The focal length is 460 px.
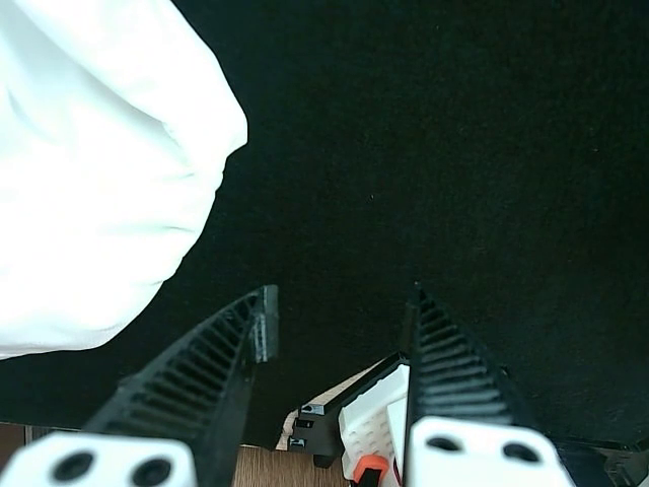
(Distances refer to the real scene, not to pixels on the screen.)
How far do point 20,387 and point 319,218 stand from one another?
211 millimetres

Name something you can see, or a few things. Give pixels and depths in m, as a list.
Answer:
- white shirt [92,172]: 0.194 m

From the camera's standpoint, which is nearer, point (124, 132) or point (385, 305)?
point (124, 132)

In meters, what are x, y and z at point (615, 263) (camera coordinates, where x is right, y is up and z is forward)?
(0.163, -0.014, 0.250)

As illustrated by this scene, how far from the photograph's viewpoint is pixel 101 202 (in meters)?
0.20

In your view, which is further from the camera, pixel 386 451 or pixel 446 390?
pixel 386 451

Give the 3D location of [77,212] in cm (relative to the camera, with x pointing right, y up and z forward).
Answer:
(-10.1, 1.1, 19.9)

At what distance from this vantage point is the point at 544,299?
262 millimetres

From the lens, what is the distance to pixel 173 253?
0.22m

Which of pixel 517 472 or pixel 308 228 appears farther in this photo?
pixel 308 228

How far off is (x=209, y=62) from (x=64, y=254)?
103 mm

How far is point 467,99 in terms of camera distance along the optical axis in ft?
0.66

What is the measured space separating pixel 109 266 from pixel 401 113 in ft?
0.48

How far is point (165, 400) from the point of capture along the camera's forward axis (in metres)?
0.09

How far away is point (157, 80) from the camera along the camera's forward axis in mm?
171

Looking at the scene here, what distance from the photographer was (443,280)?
9.87 inches

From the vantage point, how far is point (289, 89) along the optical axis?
0.20 m

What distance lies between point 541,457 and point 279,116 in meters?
0.16
